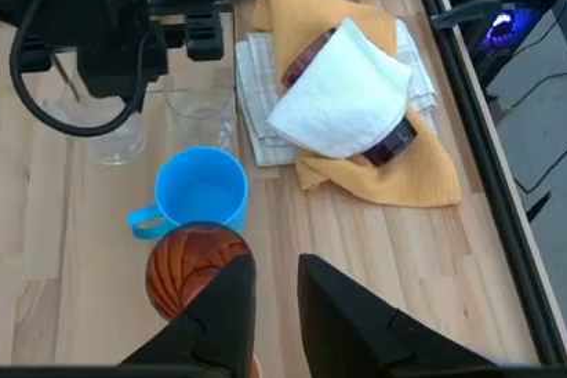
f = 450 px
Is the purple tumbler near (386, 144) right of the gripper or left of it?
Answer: right
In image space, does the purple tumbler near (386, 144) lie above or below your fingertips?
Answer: above
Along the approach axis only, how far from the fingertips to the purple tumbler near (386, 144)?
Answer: 40.4 centimeters
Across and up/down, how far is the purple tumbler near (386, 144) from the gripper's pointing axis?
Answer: right: 16.1 centimeters, down: 7.0 centimeters
